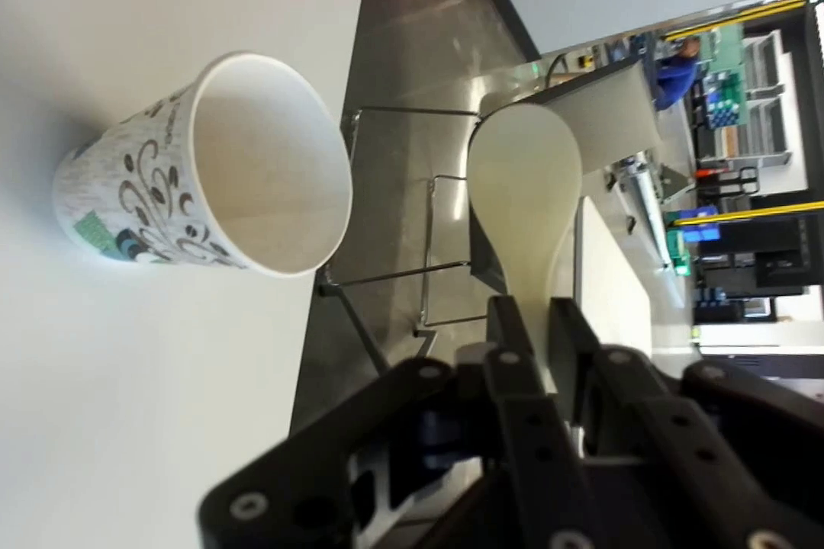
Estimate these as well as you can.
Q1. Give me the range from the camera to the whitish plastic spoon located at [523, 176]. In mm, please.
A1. 184

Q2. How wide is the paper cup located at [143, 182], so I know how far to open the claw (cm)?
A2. 7.9

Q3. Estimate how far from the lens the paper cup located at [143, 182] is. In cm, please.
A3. 20.8

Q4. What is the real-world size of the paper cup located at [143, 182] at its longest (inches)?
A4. 4.4

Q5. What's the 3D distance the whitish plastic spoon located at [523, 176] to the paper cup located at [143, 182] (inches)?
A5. 5.5

